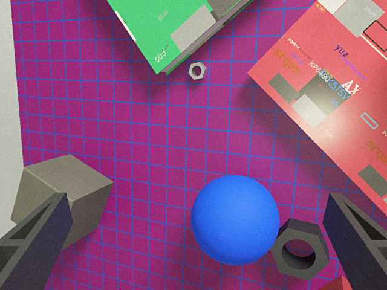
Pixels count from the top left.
- what move, relative to the hand itself, reaches the ball
Measure in inches.
- 1.0in to the right, 2.7in down and 2.8in forward to get there.
- From the fingertips, how far forward (along the gripper axis) is the nut located at (193, 69)? Measure in inches.
- Close to 6.8in.
- The block located at (69, 179), left or right of the fingertips, and how much? Measure in inches.
- Looks like 4.6in to the left.
- How much does the wrist need to advance for the fingertips to be even with the block located at (69, 179)? Measure in inches.
- Approximately 5.9in.
- As viewed from the wrist camera, by how much is the nut located at (193, 69) above or below the gripper's line? Measure in inches.
- Jog 0.2in up.
